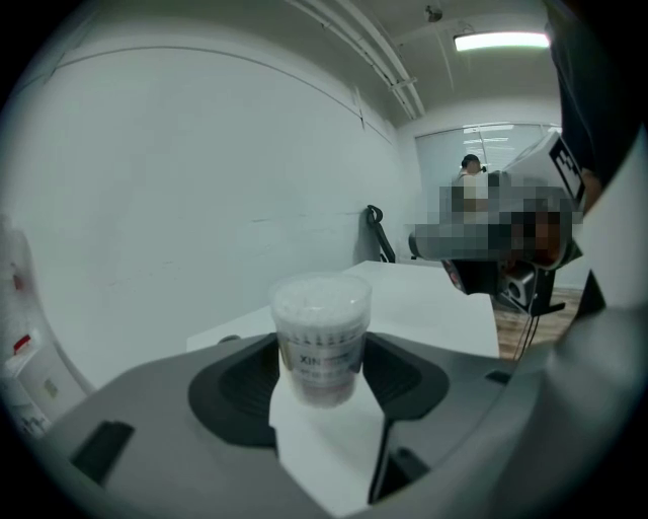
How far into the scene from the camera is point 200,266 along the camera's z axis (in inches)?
20.47

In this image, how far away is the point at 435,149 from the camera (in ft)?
5.969

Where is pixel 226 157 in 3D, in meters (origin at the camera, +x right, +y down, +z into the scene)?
(-0.428, -0.454, 0.536)

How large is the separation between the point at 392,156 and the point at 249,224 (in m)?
2.252

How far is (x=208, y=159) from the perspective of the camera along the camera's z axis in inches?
19.04

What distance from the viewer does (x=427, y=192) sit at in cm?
211.0

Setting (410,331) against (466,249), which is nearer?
(466,249)

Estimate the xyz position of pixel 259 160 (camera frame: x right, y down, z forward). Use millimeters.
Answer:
(-314, -493, 649)

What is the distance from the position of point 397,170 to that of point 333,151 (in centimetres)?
153.5

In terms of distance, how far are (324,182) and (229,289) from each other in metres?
0.859

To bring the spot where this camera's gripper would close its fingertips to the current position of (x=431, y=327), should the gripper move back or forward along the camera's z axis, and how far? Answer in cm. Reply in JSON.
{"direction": "forward", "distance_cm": 16.9}

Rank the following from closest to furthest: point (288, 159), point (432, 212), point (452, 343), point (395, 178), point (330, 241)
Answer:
1. point (452, 343)
2. point (288, 159)
3. point (330, 241)
4. point (395, 178)
5. point (432, 212)

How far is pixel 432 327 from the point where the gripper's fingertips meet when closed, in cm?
30.2

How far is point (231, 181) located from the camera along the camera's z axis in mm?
572

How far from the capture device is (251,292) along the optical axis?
2.237 ft

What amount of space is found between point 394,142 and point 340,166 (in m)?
1.784

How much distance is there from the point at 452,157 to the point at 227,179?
297.5 cm

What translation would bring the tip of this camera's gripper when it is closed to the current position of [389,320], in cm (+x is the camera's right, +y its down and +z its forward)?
(15.0, 9.2, 22.7)

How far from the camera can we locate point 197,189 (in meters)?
0.479

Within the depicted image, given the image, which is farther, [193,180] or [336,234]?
[336,234]

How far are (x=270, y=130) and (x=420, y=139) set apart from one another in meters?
2.640

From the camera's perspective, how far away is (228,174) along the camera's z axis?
0.557 m

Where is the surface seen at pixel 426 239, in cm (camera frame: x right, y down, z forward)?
(7.1, -1.4, 9.3)

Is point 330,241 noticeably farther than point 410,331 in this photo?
Yes

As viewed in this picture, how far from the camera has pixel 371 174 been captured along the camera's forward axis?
1418mm

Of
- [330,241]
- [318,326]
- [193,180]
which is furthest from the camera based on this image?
[330,241]

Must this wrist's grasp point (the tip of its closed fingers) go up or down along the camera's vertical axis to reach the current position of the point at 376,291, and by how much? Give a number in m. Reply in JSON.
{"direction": "down", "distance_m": 0.052}
